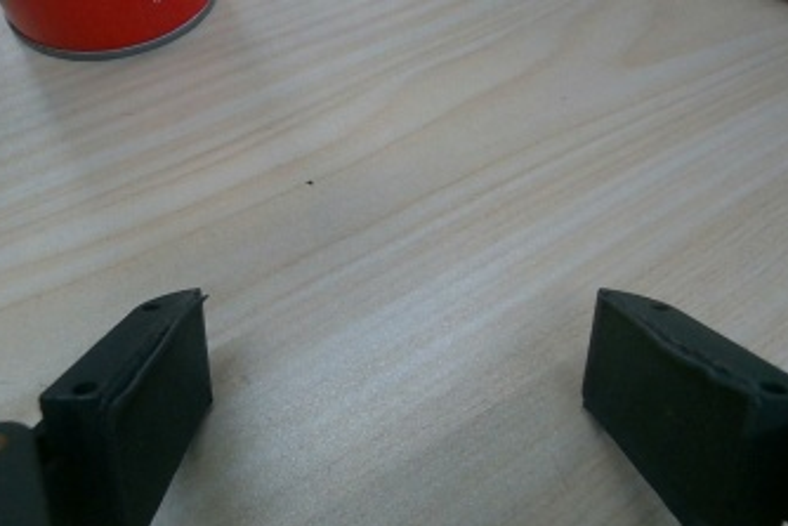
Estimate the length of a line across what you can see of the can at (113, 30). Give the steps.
Actual size: about 5.2 cm
Endpoints: (12, 30), (189, 30)
Size in pixels = 189 - 12 = 177 px
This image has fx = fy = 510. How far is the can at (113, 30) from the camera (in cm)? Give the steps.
Depth = focal length * actual size / size in pixels = 510 * 5.2 / 177 = 15.0 cm
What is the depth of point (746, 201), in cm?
13.3
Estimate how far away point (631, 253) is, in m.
0.125
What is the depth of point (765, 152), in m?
0.142
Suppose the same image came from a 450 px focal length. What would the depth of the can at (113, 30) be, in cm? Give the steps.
Depth = focal length * actual size / size in pixels = 450 * 5.2 / 177 = 13.2 cm
